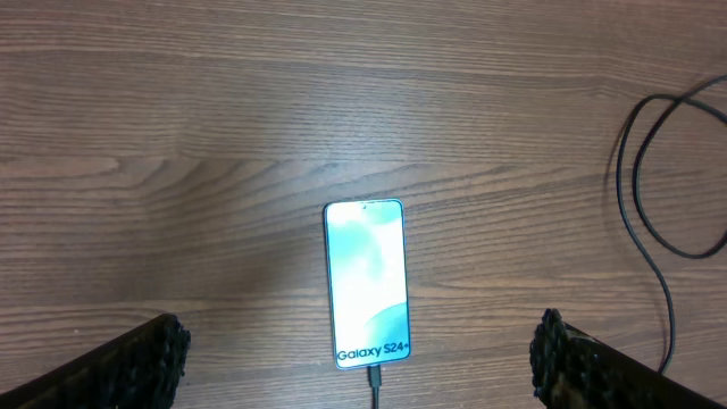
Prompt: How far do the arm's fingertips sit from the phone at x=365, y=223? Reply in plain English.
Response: The gap from the gripper tips to the phone is around 25.3 cm.

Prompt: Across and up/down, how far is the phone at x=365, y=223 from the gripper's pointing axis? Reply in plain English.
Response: In the tool frame, pointing the fingers straight at the phone at x=365, y=223 calls for a shift of 0.1 cm right and 9.6 cm down.

